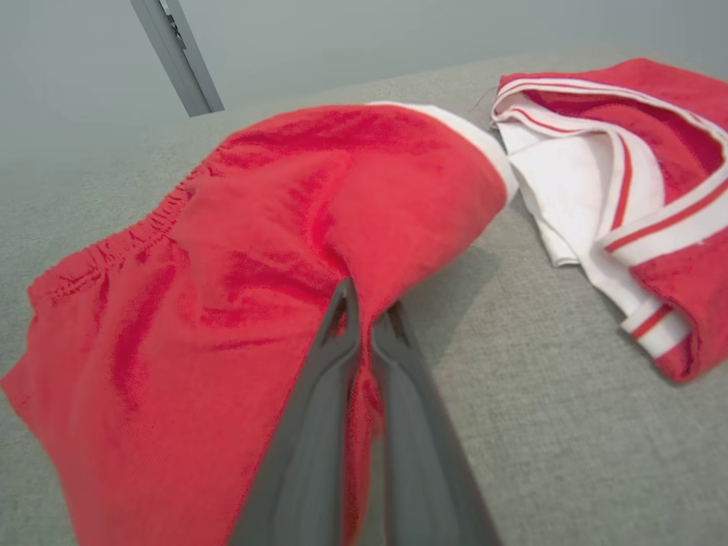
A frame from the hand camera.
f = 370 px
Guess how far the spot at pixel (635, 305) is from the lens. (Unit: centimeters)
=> I'd estimate 13.4 centimeters.
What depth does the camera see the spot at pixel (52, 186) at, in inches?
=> Looks like 11.4 inches.
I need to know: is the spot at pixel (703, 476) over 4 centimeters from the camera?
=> yes
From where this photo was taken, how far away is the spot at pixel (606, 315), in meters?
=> I'd say 0.140 meters.
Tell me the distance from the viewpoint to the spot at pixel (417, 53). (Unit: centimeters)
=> That's 57.5 centimeters.
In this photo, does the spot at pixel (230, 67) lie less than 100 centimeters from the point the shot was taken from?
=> yes
